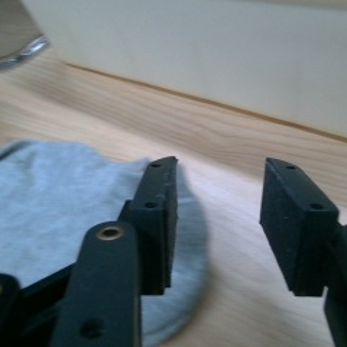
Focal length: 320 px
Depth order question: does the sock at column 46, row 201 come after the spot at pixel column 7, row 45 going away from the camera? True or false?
false
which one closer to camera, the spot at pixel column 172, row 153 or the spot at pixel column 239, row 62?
the spot at pixel column 239, row 62
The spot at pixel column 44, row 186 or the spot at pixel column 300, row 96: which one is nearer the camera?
the spot at pixel column 300, row 96
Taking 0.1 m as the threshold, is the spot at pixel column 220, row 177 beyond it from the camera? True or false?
true
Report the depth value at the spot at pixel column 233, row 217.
0.151 m
